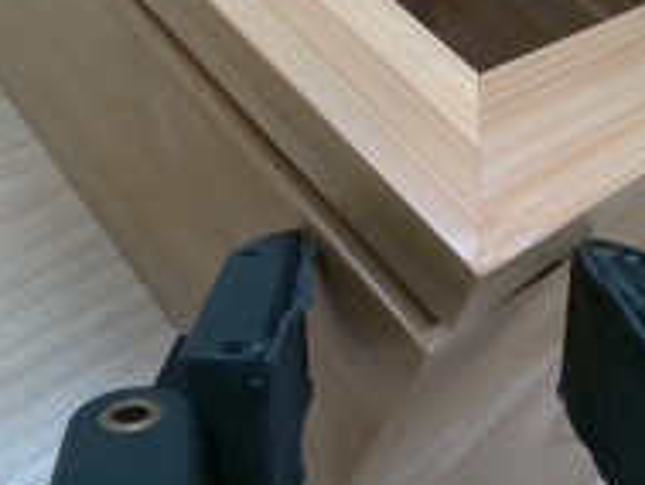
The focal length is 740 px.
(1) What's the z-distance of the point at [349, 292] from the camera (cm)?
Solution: Roughly 9.3cm.
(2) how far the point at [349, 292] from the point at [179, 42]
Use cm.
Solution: My estimate is 4.5cm.
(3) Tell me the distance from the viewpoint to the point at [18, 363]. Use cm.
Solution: The depth is 16.0cm.
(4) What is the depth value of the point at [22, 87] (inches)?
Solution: Somewhere near 7.5in.
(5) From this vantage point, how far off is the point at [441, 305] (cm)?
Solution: About 8.4cm from the camera.
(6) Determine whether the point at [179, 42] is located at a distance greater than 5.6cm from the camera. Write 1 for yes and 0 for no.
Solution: 1
